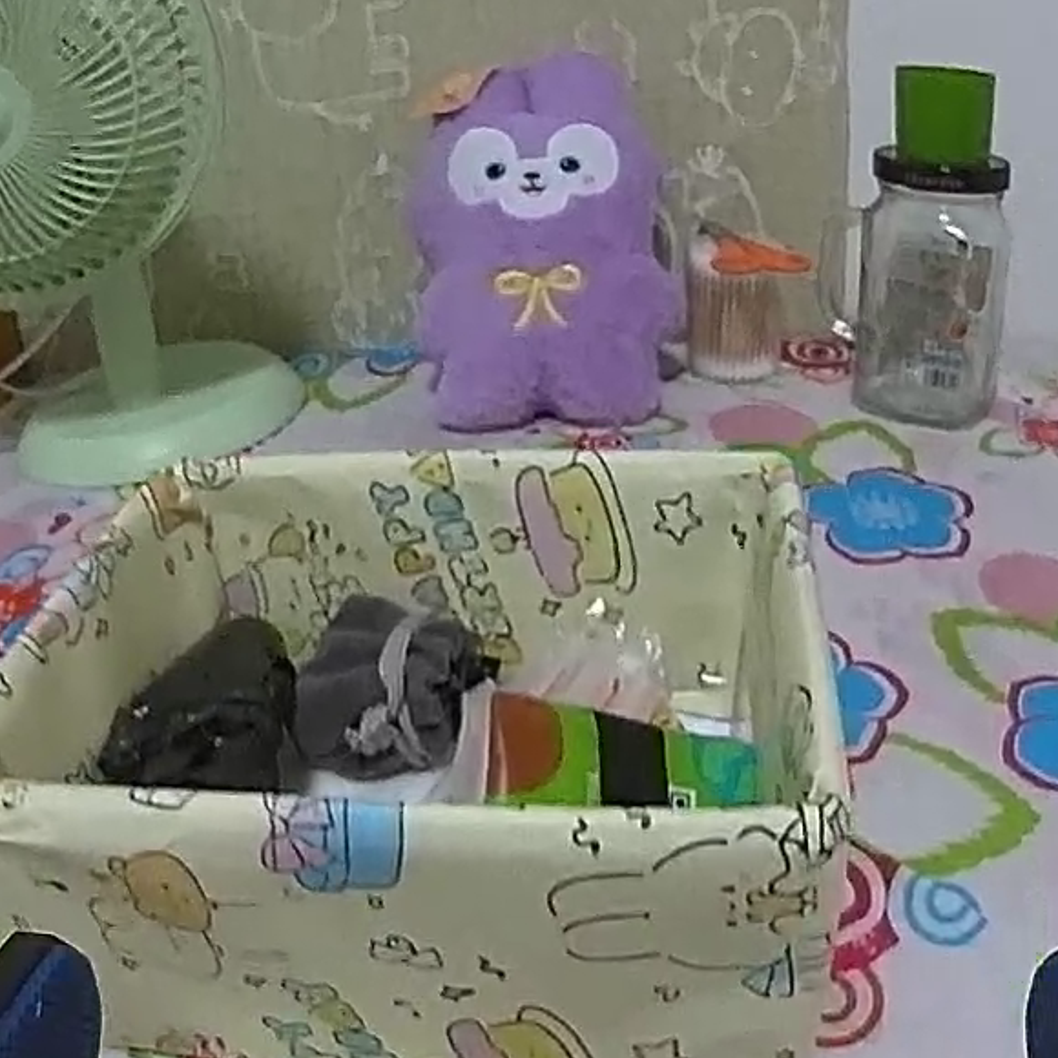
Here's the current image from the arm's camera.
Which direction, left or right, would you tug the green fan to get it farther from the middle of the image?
Left

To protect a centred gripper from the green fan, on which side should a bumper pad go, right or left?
Left

